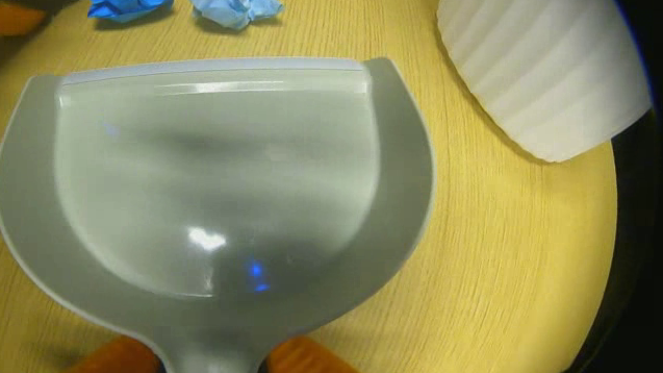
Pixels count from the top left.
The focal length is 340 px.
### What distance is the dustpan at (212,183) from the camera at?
Approximately 6.2 in.

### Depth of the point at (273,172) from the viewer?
6.5 in, roughly.

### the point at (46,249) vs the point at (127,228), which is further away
That's the point at (127,228).

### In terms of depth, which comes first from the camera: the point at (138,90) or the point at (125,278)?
Going with the point at (125,278).

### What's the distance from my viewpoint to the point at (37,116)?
Maybe 4.8 in.

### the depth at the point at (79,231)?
It's 5.1 in away.

